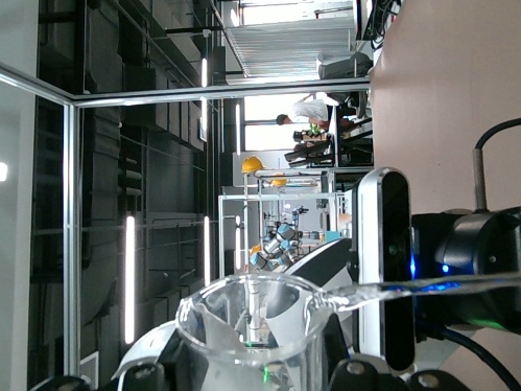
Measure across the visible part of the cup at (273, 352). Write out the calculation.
Real span ≈ 4.3 cm
Opposite edges: (190, 352), (323, 352)
Span in pixels = 323 - 190 = 133 px
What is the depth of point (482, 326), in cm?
25.7
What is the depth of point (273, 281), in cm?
16.1
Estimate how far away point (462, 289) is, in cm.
24.5
